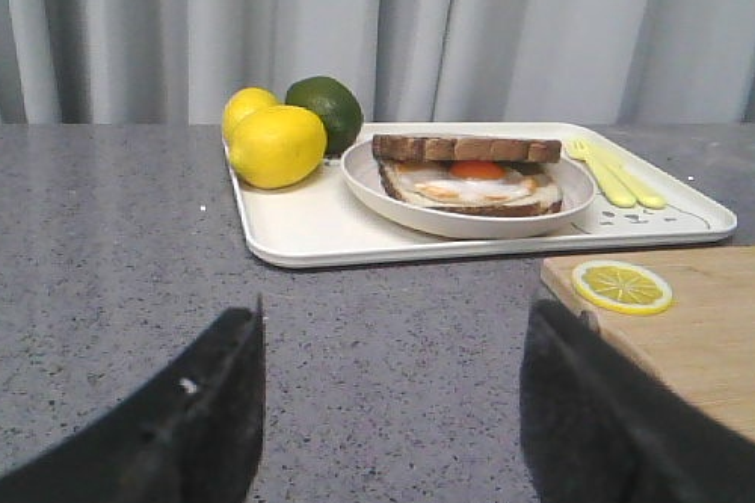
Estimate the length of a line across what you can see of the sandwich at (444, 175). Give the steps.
True size ≈ 13.9 cm
Opposite edges: (379, 174), (552, 178)
Size in the image = √((552 − 379)² + (178 − 174)²) = 173 px
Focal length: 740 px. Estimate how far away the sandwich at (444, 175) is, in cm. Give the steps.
Depth = focal length × true size ÷ size in the image = 740 × 13.9 ÷ 173 = 59.5 cm
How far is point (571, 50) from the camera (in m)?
0.846
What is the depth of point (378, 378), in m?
0.374
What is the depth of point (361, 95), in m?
0.766
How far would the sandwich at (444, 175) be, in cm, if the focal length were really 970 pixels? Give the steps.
Depth = focal length × true size ÷ size in the image = 970 × 13.9 ÷ 173 = 77.9 cm
